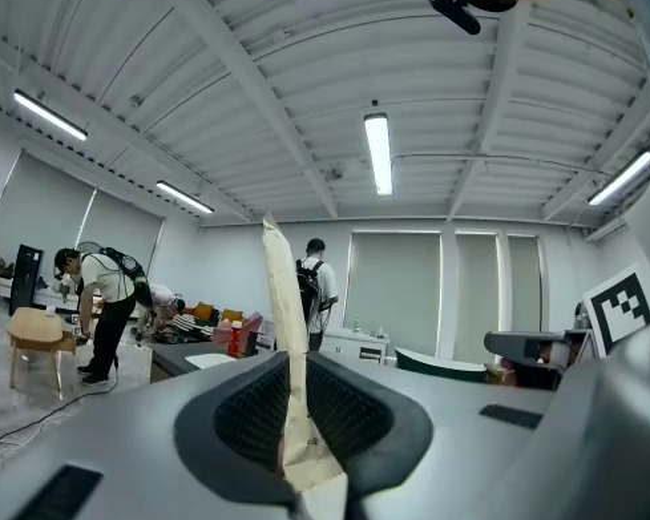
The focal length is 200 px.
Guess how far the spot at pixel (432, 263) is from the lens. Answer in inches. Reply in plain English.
Measured from the camera, the spot at pixel (432, 263) is 129.3 inches away.
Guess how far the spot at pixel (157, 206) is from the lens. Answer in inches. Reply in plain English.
Measured from the camera, the spot at pixel (157, 206) is 139.6 inches away.
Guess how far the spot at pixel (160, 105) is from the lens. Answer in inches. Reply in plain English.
Measured from the camera, the spot at pixel (160, 105) is 54.2 inches away.
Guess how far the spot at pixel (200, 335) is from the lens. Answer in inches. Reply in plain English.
Measured from the camera, the spot at pixel (200, 335) is 125.9 inches away.
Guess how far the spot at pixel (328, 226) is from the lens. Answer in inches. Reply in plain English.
Measured from the camera, the spot at pixel (328, 226) is 152.1 inches away.
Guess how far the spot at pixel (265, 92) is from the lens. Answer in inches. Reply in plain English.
Measured from the camera, the spot at pixel (265, 92) is 52.5 inches away.
